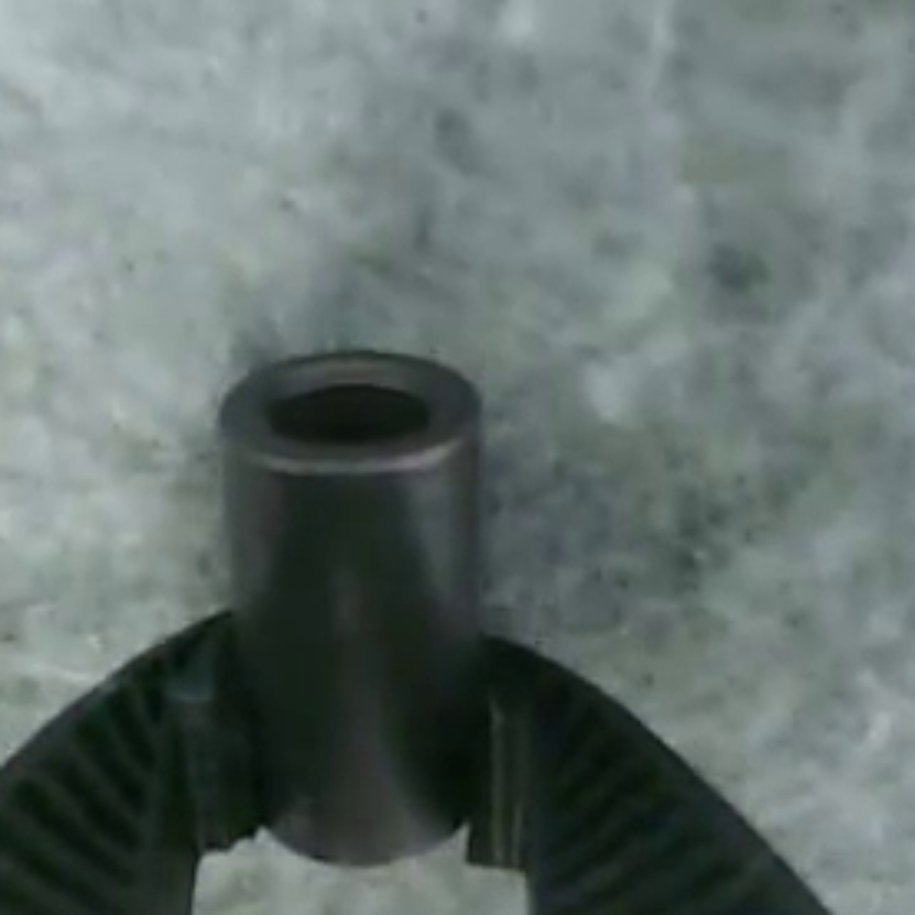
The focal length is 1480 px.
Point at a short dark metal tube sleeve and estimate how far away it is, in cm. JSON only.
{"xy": [355, 583], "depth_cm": 10.3}
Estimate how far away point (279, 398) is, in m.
0.108
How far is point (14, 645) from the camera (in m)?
0.125
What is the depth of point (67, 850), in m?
0.097
